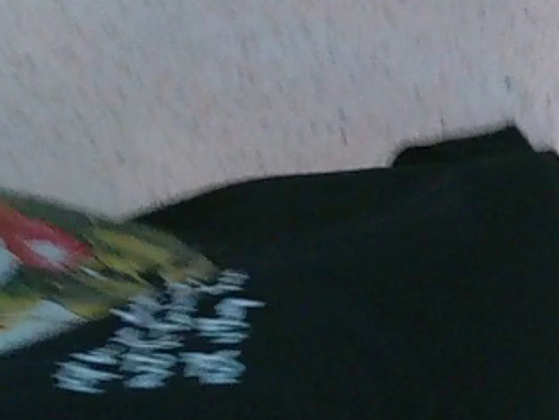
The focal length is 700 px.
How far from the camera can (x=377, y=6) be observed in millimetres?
345

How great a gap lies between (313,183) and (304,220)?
2.0 cm

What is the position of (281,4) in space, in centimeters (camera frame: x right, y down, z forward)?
(0.2, -10.3, 35.8)

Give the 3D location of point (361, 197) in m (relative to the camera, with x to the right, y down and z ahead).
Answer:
(0.036, -0.005, 0.300)

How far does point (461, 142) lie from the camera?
0.309 meters

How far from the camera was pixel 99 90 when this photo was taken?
0.367 metres

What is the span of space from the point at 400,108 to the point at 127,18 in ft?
0.501

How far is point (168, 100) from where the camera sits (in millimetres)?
355

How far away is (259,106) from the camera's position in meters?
0.342

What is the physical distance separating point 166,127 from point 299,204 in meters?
0.083

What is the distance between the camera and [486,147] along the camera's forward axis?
304 millimetres

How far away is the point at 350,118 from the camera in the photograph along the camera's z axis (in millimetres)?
329

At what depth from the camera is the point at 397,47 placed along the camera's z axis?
0.335m

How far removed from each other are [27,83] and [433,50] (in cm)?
20.7

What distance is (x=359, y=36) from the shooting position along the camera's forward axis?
1.120 feet

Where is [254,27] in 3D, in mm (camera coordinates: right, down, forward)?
(-12, -91, 358)

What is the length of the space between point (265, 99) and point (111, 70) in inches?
3.28
